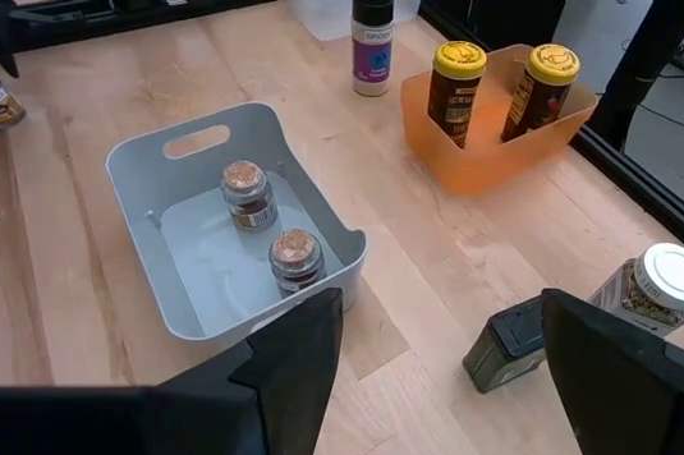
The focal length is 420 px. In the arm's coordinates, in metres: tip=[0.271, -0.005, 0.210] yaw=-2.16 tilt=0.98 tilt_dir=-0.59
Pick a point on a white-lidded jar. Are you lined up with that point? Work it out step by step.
White-lidded jar: pixel (657, 293)
Where the gripper would land if lowered straight down: (412, 442)
Offset right in the picture ≈ 0.152 m
Offset up in the picture ≈ 0.073 m
Picture right, in the arm's axes = (cos(yaw), sin(yaw)) = (cos(-2.16), sin(-2.16)) = (-0.556, -0.831)
Picture up, in the arm's axes = (-sin(yaw), cos(yaw)) = (0.831, -0.556)
Move = offset right × picture right + offset up × picture up = 0.152 × (-0.556, -0.831) + 0.073 × (0.831, -0.556) = (-0.024, -0.167) m
Goal = tip + move = (0.271, -0.005) + (-0.024, -0.167) = (0.247, -0.172) m
Length of the move = √((-0.024)² + (-0.167)²) = 0.169 m
Lined up (within 0.02 m)? 0.169 ≥ 0.02, so no
